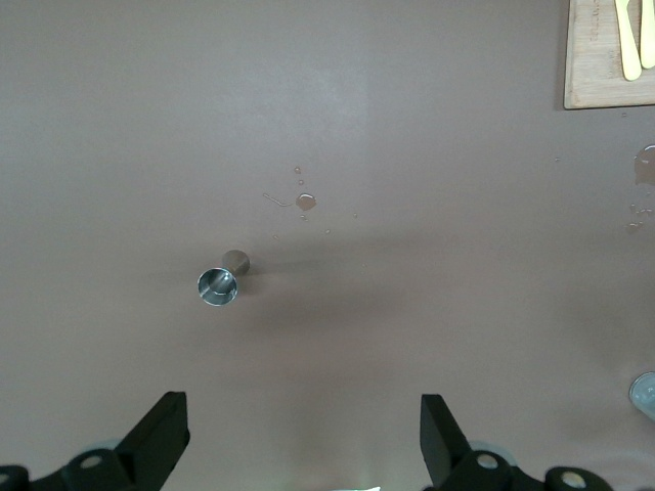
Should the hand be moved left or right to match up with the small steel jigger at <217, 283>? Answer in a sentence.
In the photo, the small steel jigger at <217, 283> is found to the left of the gripper.
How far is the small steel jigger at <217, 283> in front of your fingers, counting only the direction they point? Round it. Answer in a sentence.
Depth-wise, along the approach, the small steel jigger at <217, 283> lies in front of the fingers by 0.33 m.
